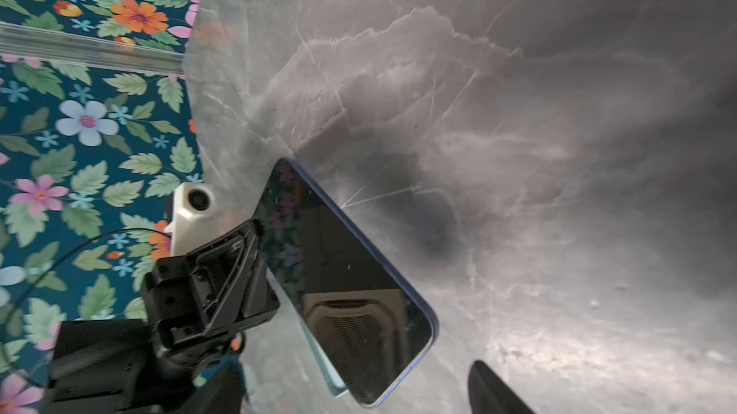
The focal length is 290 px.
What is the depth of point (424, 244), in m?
0.20
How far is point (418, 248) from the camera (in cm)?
20.4
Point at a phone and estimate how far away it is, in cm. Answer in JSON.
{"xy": [371, 322], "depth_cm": 15.1}
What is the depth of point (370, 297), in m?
0.15
